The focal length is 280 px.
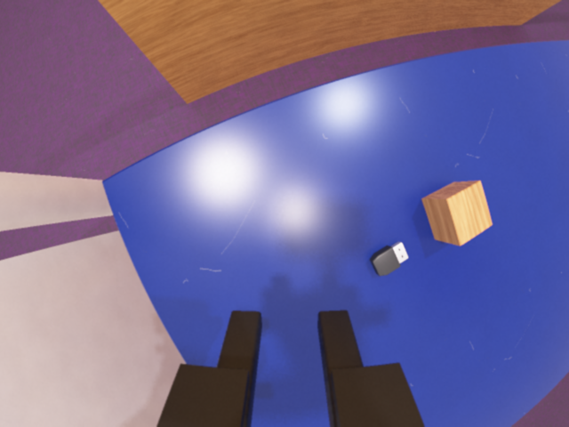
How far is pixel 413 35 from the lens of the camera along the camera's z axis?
0.95 m

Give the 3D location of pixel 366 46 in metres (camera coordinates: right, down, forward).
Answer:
(0.318, -0.652, 0.942)

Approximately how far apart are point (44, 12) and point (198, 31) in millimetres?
1286

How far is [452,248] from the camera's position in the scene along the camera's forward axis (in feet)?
0.78

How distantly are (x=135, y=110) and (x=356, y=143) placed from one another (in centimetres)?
97.5

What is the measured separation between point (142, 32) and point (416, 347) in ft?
2.29

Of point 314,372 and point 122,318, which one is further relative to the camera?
point 122,318

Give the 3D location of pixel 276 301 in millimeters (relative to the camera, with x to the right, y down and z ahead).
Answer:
(-7, 74, 230)

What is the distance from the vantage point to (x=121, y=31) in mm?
879

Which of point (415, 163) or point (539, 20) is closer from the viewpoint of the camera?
point (415, 163)

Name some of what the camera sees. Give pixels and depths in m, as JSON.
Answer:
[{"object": "plug", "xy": [388, 259], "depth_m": 0.221}, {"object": "cube", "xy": [458, 212], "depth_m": 0.193}]

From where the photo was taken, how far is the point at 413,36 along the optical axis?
94.8cm

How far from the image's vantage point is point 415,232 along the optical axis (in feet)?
0.77

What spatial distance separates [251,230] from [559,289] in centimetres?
42.7

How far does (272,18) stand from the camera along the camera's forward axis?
1.969 feet

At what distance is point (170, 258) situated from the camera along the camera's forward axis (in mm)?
223

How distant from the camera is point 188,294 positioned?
226 millimetres

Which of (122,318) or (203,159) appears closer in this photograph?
(203,159)
